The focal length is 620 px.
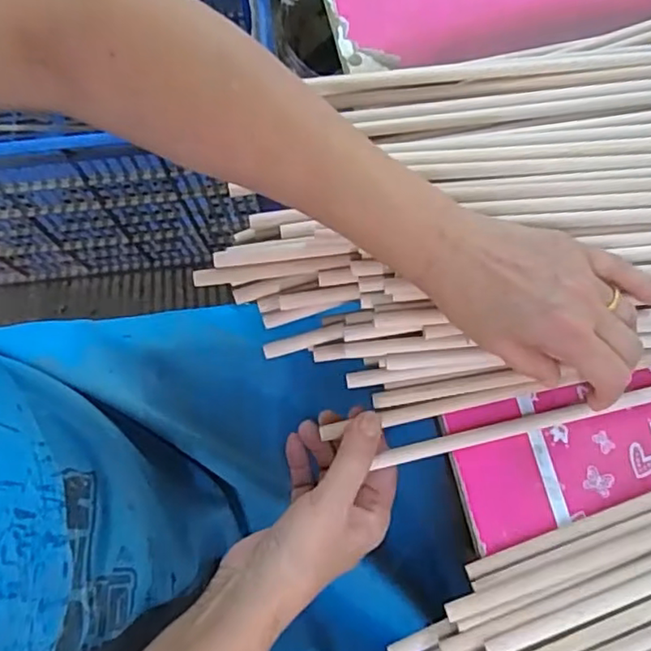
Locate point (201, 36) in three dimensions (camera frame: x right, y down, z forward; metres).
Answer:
(-0.057, -0.134, 0.286)

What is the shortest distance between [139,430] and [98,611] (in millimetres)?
141

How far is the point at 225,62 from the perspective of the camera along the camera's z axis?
289 millimetres

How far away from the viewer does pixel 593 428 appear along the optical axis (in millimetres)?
407

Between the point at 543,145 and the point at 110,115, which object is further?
the point at 543,145

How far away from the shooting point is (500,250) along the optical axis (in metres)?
0.335

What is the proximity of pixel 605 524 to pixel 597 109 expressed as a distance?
28.3cm

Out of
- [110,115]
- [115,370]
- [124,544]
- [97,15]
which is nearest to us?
[97,15]

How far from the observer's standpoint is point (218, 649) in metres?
0.331

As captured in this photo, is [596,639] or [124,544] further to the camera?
[124,544]

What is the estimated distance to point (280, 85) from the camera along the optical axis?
0.991 feet

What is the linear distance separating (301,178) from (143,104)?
8.1 cm

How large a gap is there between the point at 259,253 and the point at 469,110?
188mm

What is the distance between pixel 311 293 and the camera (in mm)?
404

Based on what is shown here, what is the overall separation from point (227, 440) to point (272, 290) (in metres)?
0.153

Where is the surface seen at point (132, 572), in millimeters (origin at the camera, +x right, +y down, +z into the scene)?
(-114, 147, 382)

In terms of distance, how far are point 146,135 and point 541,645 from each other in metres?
0.348

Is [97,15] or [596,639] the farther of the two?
[596,639]

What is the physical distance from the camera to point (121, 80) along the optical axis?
27.8 cm

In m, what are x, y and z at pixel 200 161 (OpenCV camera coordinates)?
(-0.062, -0.083, 0.312)

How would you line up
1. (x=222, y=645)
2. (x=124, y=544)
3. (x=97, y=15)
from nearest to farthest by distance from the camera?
(x=97, y=15) < (x=222, y=645) < (x=124, y=544)

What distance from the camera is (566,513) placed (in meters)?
0.393

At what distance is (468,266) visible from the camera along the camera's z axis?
333 mm
